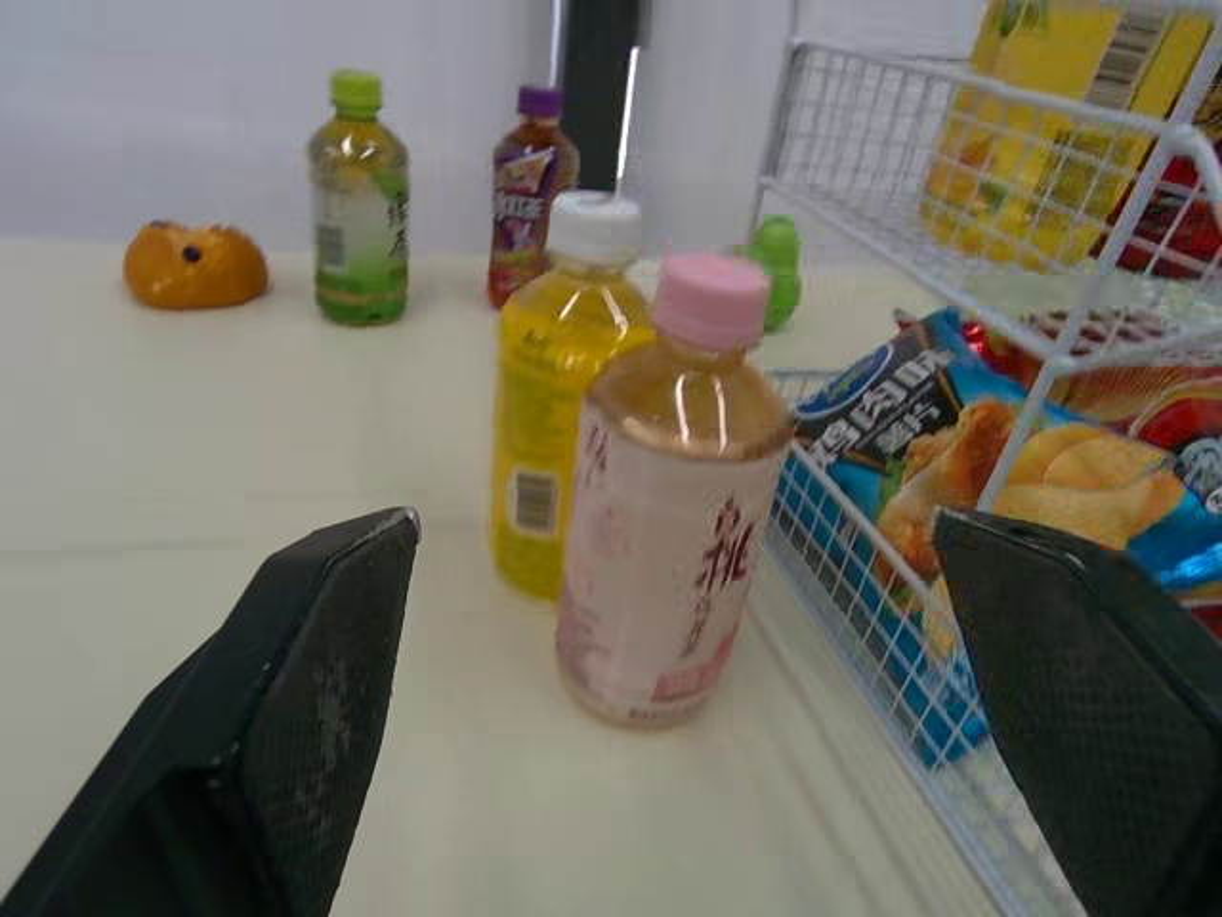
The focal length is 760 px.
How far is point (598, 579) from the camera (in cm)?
22.9
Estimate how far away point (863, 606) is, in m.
0.284
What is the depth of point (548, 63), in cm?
74.5
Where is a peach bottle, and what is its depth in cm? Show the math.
Pixel: (673, 516)
Edges: (575, 474), (771, 506)
Apparent size = sqrt((771 - 575)**2 + (506 - 474)**2) = 199 px
Physical size ~ 5.8 cm
Distance from the camera = focal length * physical size / apparent size = 760 * 5.8 / 199 = 22.2 cm
